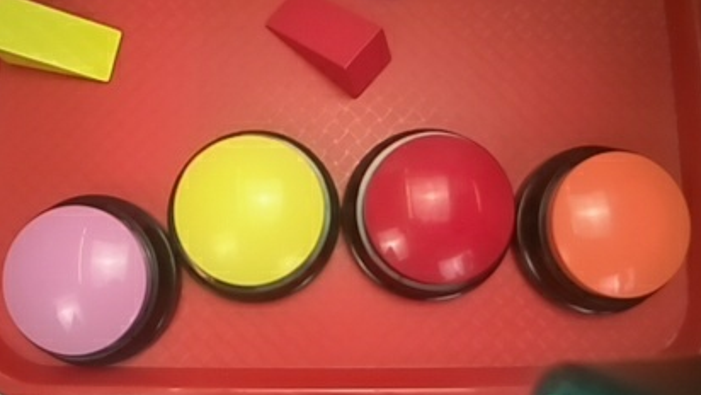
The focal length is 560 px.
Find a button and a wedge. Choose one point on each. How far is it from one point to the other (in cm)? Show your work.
Button: at (252, 211), depth ≈ 25.8 cm
Wedge: at (51, 36), depth ≈ 28.5 cm
Gap in the image plane ≈ 14.4 cm
Depth gap = 28.5 - 25.8 = 2.7 cm
Straight-line distance = √(gap in the image plane² + depth gap²) = √(14.4² + 2.7²) = 14.7 cm
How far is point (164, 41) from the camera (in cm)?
30.1
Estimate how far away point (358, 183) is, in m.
0.27
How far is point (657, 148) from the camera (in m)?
0.30
